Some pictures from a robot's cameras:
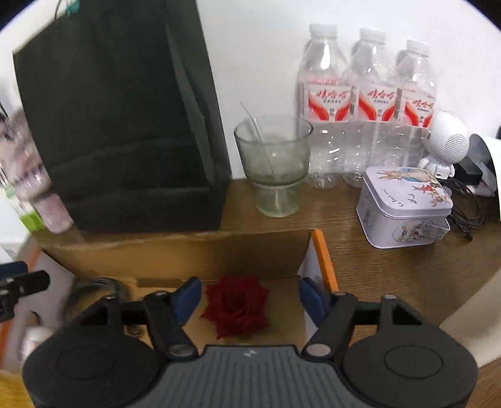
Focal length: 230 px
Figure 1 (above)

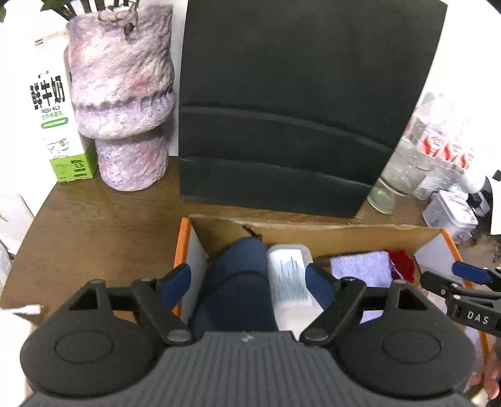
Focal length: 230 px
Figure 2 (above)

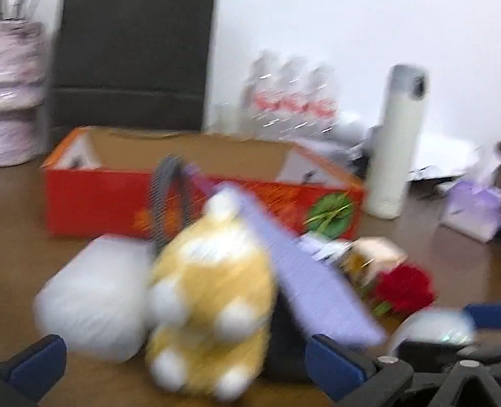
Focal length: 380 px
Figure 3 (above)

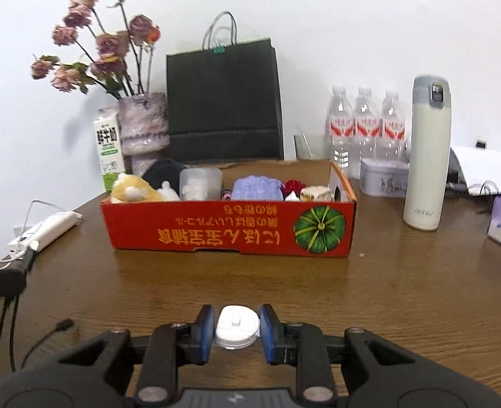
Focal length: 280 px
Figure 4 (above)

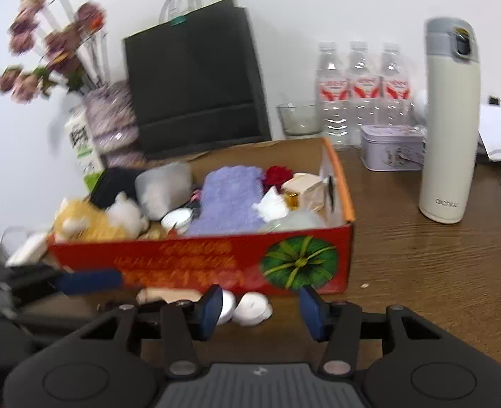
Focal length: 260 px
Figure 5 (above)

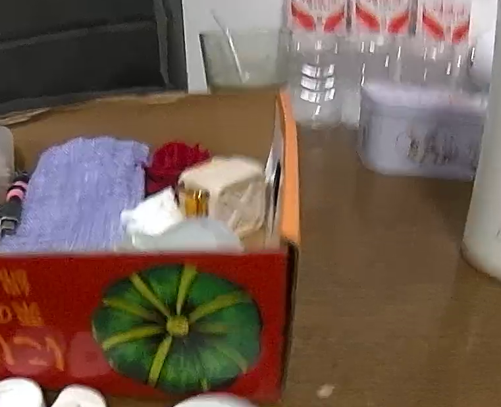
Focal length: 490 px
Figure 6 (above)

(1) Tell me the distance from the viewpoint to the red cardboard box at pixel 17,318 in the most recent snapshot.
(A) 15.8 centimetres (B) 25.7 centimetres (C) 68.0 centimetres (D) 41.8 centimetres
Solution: A
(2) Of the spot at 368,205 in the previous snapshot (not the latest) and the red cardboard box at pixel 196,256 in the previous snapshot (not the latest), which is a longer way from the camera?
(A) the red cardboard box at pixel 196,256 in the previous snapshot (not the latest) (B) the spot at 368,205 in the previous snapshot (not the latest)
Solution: B
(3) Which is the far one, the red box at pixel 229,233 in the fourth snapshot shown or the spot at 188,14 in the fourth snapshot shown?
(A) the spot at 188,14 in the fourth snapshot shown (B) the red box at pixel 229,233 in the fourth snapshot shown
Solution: A
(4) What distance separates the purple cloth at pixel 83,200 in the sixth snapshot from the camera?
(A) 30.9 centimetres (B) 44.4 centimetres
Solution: A
